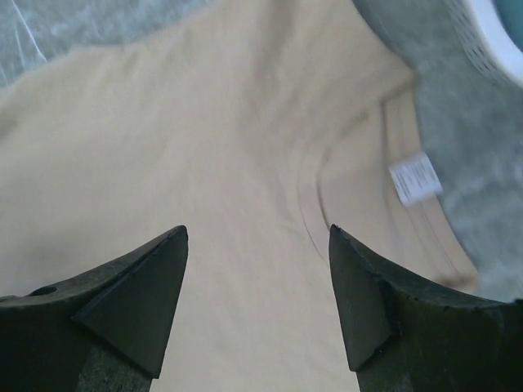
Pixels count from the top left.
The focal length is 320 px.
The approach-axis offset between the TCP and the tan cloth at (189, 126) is 15.2 cm.
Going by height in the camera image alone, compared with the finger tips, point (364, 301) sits lower.
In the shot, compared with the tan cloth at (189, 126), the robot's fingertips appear lower.
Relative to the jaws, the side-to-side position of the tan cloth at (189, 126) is 6.6 cm left.
